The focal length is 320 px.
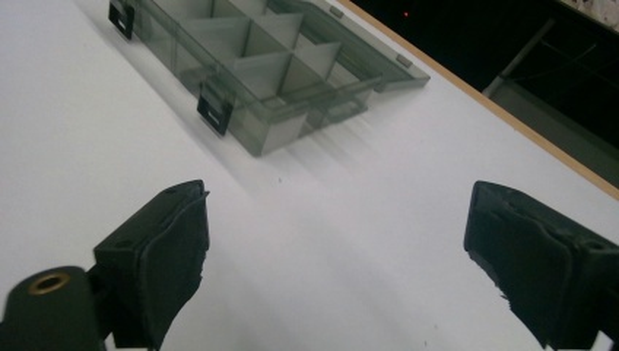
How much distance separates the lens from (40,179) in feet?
0.502

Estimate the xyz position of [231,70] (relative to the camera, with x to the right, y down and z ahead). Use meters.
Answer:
(-0.050, -0.067, 0.203)

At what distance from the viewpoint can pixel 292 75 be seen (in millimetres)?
241

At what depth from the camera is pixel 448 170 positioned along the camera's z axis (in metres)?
0.281

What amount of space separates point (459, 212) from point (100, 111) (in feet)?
0.852

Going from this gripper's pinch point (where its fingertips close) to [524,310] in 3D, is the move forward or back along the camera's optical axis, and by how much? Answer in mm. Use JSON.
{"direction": "back", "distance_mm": 39}

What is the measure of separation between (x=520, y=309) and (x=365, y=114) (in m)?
0.236

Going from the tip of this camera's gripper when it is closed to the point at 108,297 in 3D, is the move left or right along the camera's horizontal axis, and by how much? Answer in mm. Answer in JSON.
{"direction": "left", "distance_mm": 47}

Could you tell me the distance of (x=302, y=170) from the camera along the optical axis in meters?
0.218

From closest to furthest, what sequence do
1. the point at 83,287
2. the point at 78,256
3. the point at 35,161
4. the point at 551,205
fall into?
the point at 83,287
the point at 78,256
the point at 35,161
the point at 551,205

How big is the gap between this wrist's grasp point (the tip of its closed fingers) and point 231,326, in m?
0.079

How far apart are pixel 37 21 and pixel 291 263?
249mm

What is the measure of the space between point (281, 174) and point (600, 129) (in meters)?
1.793

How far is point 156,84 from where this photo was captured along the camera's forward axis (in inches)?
8.87

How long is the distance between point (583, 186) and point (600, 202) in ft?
0.074

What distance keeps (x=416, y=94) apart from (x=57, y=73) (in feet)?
1.072

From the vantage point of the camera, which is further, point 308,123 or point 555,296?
point 308,123

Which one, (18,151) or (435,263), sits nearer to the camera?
(18,151)

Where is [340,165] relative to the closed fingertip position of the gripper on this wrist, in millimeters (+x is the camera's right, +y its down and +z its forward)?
(15, -13, 122)

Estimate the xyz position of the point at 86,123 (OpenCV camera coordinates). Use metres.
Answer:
(-0.129, -0.030, 0.183)

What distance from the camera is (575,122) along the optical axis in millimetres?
1464

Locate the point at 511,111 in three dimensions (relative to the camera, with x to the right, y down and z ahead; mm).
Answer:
(1006, -314, 1565)

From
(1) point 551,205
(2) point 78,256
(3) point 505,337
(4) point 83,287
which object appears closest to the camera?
(4) point 83,287

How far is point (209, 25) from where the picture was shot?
0.743 feet

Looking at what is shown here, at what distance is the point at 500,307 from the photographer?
0.199 m

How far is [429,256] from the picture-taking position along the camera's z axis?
0.207 m

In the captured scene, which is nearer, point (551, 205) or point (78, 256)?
point (78, 256)
